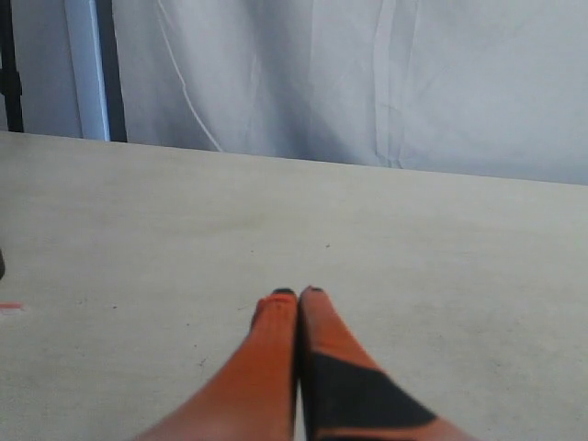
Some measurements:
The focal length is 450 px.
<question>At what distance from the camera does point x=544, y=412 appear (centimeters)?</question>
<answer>34.0 centimeters.</answer>
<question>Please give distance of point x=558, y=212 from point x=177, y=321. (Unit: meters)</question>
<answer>0.554 meters.</answer>
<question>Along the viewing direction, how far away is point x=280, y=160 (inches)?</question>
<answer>27.7 inches.</answer>
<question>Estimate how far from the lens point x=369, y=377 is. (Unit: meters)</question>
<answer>0.076 meters.</answer>
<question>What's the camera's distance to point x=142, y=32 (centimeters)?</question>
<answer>66.8 centimeters.</answer>
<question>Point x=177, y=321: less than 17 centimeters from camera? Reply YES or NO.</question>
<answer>NO.</answer>
